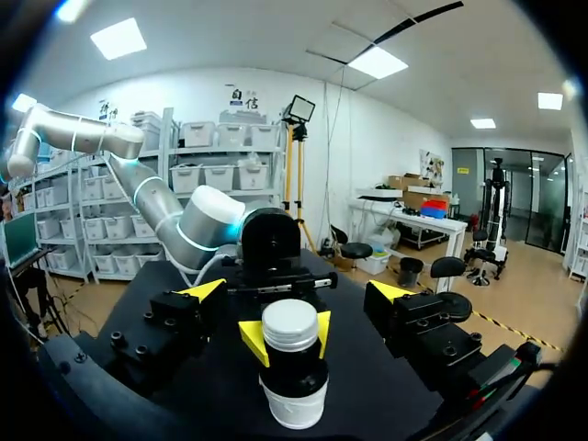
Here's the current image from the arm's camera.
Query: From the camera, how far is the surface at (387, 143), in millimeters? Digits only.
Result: 2872
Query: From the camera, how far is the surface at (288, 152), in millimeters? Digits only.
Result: 1712
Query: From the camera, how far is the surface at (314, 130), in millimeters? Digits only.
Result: 2393
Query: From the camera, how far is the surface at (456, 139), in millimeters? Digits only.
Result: 3597
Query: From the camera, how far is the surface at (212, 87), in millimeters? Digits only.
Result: 1831
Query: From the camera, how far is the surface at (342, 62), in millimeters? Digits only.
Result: 1757
